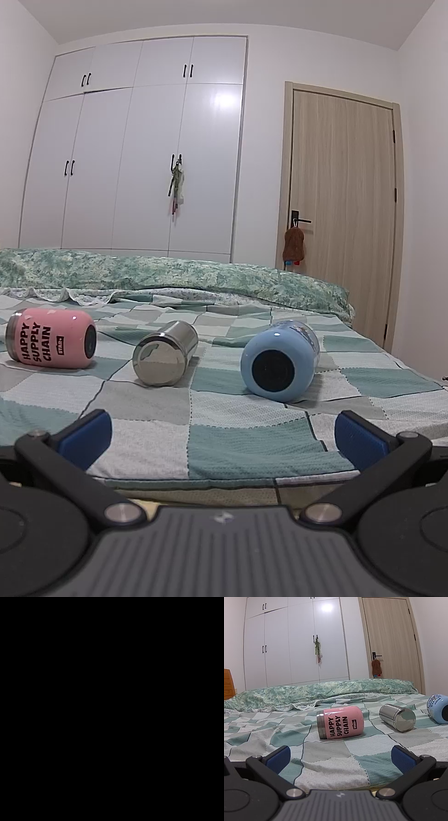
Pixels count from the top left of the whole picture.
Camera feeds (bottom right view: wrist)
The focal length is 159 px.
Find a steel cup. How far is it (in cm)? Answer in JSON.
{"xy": [398, 717], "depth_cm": 38.5}
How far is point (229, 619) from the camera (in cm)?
170.4
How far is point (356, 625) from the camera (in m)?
2.210
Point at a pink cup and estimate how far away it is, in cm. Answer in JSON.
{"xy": [341, 722], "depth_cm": 38.6}
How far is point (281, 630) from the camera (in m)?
2.194
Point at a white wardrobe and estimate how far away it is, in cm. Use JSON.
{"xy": [297, 636], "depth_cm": 221.6}
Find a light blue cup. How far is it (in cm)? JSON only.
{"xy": [443, 709], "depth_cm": 36.3}
